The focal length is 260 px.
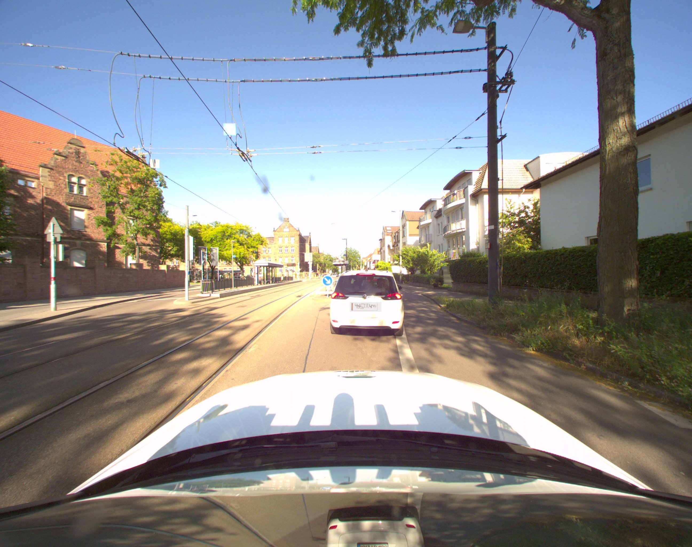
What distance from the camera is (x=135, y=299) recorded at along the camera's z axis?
17511mm

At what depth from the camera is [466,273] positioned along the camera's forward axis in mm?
16740

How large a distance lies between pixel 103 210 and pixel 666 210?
4941 cm

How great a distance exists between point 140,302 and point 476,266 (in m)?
20.0

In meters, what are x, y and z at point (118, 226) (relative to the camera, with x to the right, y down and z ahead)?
(-30.89, -5.96, 34.47)

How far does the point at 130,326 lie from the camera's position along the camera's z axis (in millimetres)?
8230

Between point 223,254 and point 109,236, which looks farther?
point 223,254

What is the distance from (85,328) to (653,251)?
1621 cm

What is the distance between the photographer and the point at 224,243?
54255 millimetres

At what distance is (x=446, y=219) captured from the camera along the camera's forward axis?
30.2 m

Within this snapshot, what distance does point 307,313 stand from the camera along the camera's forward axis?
10.2 metres

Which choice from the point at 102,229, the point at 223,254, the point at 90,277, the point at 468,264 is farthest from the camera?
the point at 223,254

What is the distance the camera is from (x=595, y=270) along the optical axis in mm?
4829

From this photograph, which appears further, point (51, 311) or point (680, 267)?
point (51, 311)

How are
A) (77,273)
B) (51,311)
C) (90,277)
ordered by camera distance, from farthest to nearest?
(90,277) > (77,273) > (51,311)

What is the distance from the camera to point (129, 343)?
6127mm

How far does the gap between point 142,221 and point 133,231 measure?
187 cm

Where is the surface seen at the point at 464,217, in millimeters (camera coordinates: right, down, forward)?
(11258, -5353, 25653)

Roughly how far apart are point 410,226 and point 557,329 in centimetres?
4619

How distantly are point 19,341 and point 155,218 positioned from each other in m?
32.5

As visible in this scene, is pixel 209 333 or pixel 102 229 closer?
pixel 209 333

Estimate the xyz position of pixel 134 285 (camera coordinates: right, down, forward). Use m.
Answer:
(-20.49, 1.22, 24.49)

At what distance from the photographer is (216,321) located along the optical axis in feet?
28.8
